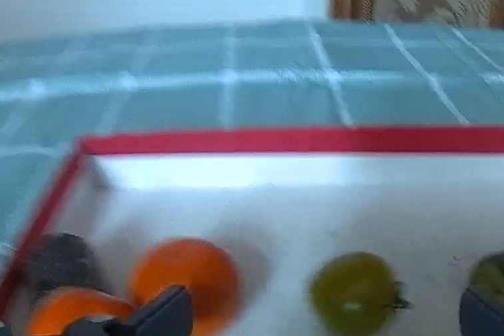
Is the green tomato at (353, 292) more than 1 centimetre wide, edge to edge?
yes
At what distance from the camera does the green tomato at (353, 292) appear?
18.1 centimetres
